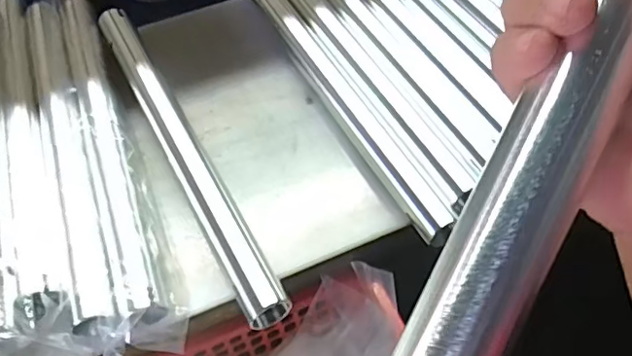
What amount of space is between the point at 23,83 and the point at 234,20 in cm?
18.9

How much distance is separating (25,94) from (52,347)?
229 mm

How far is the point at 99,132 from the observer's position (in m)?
0.436

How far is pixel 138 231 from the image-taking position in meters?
0.391

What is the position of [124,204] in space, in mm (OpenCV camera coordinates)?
(-135, 19, 401)

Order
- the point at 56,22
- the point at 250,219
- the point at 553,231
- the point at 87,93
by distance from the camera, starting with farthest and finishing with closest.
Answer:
the point at 56,22 → the point at 87,93 → the point at 250,219 → the point at 553,231

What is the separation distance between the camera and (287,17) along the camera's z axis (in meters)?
0.491

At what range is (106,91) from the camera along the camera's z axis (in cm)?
46.4

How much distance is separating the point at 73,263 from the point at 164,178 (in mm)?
91

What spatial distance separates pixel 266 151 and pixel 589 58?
0.306 m

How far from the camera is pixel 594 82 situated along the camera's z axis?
0.157 m

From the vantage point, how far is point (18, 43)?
509 mm

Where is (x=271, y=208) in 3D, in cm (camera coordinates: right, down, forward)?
(-3.2, 2.3, 41.2)

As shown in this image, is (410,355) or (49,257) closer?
(410,355)

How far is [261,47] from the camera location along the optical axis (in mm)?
528

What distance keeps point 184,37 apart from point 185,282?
0.244m

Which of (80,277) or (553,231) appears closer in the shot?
(553,231)

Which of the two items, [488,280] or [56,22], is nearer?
[488,280]

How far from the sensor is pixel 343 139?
1.425ft

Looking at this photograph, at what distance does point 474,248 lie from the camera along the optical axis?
0.159m

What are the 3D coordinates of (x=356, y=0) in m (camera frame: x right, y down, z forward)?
(0.037, -0.160, 0.499)

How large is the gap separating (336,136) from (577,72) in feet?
0.936

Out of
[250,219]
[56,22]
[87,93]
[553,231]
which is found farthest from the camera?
[56,22]
